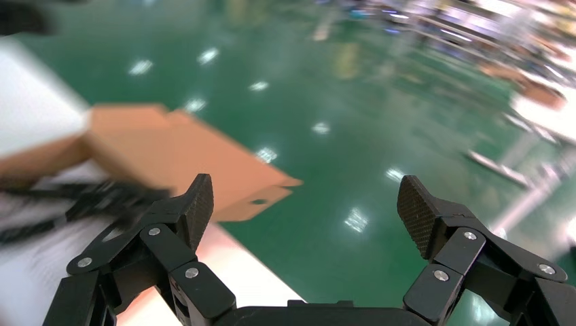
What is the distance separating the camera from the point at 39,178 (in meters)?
0.364

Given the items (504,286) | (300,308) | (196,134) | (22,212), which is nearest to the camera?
(300,308)

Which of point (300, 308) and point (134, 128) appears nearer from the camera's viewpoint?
point (300, 308)

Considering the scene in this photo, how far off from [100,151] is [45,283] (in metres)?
0.166

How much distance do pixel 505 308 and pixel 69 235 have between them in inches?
15.55

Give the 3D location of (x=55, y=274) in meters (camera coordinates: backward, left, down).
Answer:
(-0.296, 0.237, 0.110)

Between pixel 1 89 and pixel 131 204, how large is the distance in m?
0.428

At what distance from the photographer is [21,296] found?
27.6 cm

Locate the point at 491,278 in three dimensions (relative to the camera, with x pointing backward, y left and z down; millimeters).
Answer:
(-92, -63, 35)

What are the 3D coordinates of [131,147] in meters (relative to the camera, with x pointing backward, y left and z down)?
(-0.398, 0.214, -0.026)

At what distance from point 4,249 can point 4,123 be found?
276mm

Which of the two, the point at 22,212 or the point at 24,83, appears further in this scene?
the point at 24,83

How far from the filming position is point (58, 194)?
35.2cm

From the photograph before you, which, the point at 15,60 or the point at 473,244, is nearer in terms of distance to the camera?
the point at 473,244

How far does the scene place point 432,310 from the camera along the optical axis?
7.0 centimetres

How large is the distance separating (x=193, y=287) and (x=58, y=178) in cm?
40.4

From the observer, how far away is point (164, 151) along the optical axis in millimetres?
419

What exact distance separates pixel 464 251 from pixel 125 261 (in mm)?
106

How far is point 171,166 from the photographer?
0.403 m

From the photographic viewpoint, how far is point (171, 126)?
0.478m

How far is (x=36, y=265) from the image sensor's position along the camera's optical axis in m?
0.298

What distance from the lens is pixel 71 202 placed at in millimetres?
350

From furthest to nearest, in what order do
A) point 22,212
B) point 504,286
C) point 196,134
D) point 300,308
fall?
point 196,134
point 22,212
point 504,286
point 300,308
